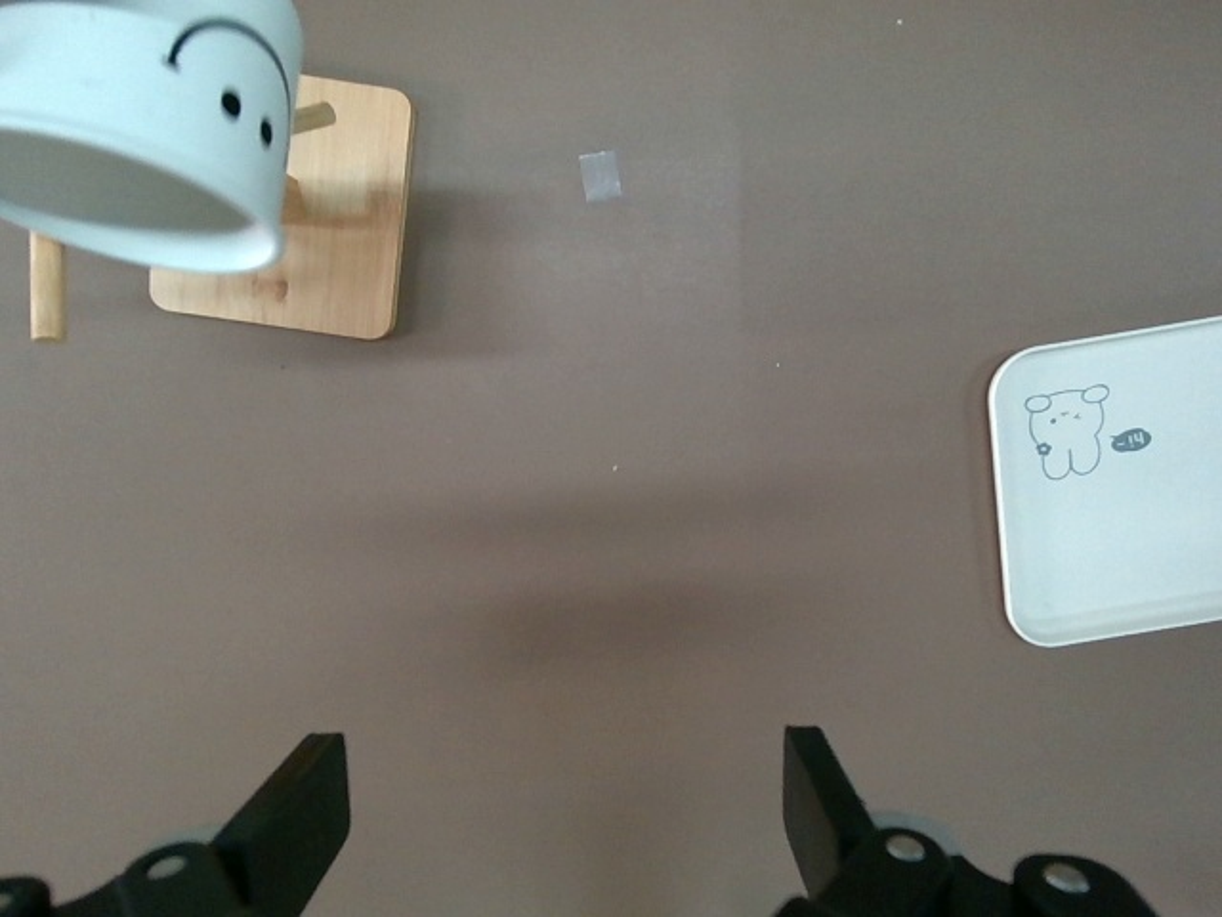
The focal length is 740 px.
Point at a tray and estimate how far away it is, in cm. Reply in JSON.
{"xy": [1104, 425], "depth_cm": 51.6}
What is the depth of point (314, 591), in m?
0.526
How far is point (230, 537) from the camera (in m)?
0.519
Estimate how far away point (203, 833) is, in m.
0.549
